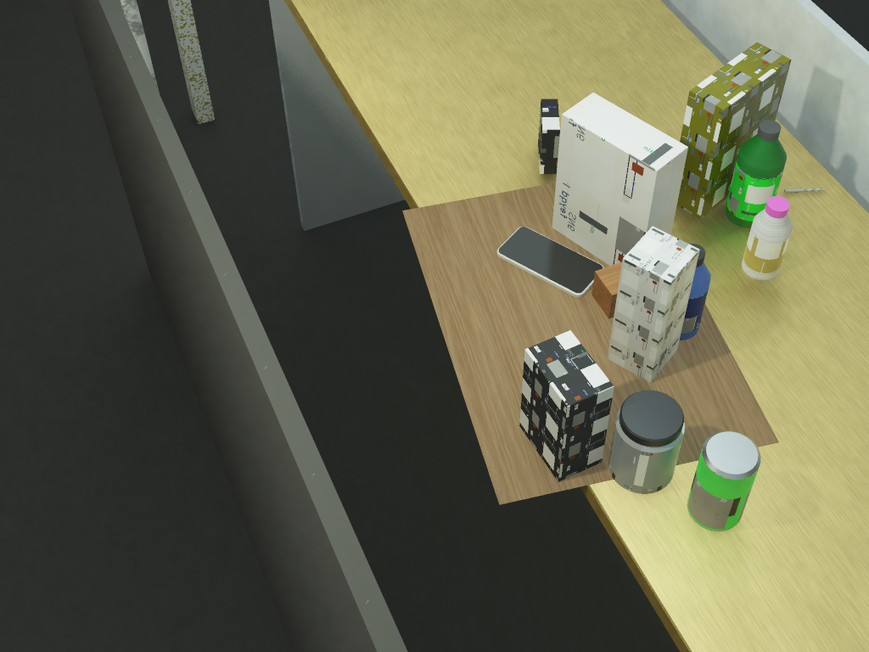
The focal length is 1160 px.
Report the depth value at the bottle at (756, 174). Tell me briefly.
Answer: Close to 1.64 m.
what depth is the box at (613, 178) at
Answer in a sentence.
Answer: Its depth is about 1.56 m.
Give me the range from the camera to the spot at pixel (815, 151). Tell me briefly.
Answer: Roughly 1.91 m.
